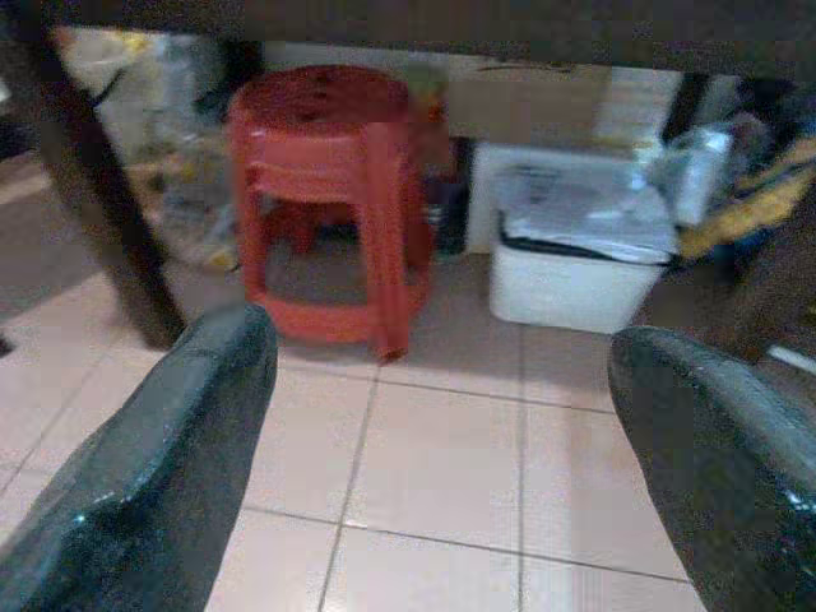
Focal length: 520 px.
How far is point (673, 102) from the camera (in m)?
1.13
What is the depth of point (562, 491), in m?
0.87
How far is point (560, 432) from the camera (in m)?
0.94
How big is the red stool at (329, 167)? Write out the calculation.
Real span ≈ 49.0 cm
Edge pixels: (322, 67), (343, 340)
Span in the image = sqrt((343 - 322)^2 + (340 - 67)^2) = 274 px
